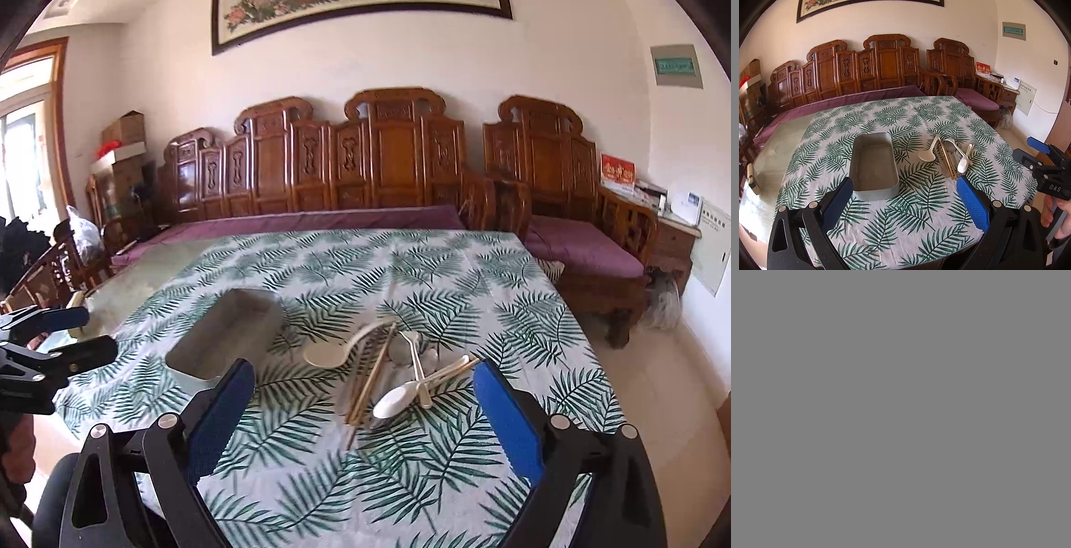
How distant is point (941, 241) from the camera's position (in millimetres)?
209

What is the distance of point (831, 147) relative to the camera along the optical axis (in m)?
0.44

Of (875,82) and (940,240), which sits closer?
(940,240)

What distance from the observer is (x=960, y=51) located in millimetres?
1230

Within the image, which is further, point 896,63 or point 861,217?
point 896,63

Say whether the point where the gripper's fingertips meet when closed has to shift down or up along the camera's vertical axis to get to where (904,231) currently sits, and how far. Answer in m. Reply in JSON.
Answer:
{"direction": "down", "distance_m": 0.165}

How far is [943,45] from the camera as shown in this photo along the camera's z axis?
1.17m

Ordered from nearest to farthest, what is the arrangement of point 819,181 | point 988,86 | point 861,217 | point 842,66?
point 861,217
point 819,181
point 842,66
point 988,86

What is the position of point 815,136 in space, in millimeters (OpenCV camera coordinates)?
(-418, -22, 491)

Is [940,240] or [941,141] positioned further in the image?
[941,141]

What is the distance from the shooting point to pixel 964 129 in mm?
532

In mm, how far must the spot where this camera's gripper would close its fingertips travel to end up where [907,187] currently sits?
214

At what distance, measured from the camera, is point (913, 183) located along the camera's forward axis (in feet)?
1.10

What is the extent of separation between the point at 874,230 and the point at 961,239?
20.1 cm

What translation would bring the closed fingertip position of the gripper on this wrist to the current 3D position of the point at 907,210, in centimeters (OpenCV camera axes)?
(0.8, 13.0, 14.4)

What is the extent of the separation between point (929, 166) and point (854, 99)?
1.02 meters

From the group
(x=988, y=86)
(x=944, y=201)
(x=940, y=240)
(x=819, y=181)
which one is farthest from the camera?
(x=988, y=86)

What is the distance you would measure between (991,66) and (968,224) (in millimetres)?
2175

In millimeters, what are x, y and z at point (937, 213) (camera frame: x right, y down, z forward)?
(78, 174, 265)

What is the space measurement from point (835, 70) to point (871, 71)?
424 millimetres

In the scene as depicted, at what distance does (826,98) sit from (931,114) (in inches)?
48.43

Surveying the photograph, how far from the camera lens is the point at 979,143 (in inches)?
18.20

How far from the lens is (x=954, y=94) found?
3.095 feet

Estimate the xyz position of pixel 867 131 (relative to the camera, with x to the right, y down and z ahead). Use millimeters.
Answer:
(-155, -39, 511)

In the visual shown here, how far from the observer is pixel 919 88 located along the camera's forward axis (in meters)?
1.29

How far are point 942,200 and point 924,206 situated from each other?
49 millimetres

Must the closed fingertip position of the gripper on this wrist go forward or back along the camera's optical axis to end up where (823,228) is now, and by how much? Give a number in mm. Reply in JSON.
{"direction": "back", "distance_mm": 77}
